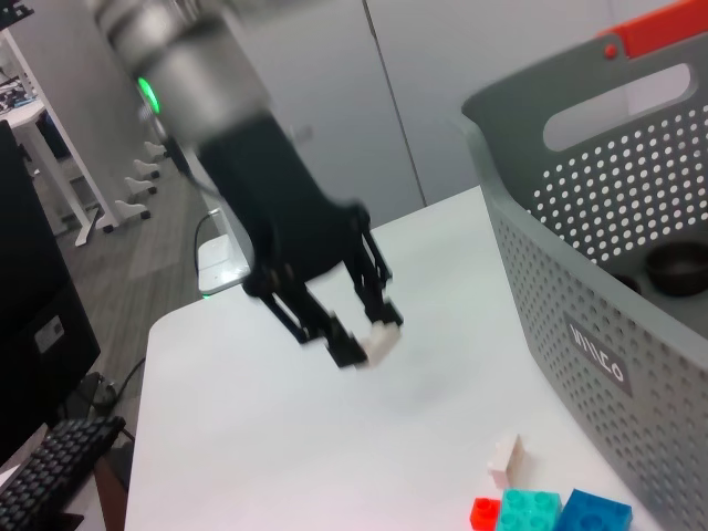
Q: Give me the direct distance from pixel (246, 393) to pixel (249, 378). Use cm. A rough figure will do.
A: 2 cm or so.
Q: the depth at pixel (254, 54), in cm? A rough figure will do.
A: About 75 cm.
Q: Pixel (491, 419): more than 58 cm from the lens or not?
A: no
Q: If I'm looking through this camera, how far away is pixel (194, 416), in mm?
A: Around 554 mm.
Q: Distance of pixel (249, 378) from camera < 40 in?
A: yes
